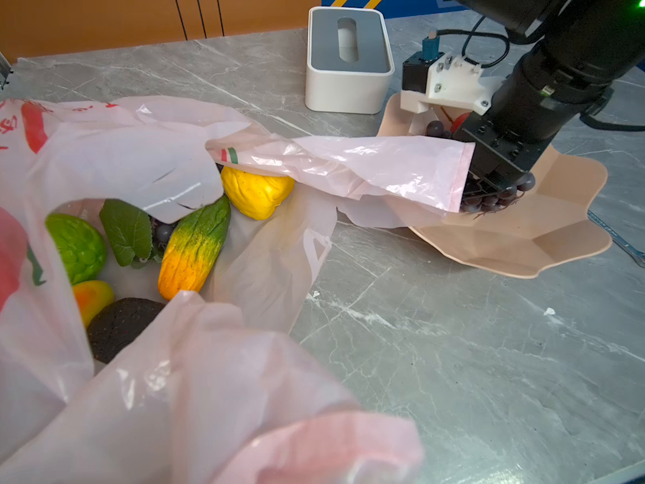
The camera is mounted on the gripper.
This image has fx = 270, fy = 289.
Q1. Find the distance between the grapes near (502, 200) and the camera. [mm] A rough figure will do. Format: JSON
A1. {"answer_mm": 289}

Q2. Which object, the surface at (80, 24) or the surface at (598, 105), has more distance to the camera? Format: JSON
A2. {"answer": "surface at (80, 24)"}

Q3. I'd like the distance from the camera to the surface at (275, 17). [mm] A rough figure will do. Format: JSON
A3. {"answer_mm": 529}

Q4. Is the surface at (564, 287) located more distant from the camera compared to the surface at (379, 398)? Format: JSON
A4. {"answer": true}

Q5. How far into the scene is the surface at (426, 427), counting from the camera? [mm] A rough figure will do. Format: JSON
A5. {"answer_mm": 252}

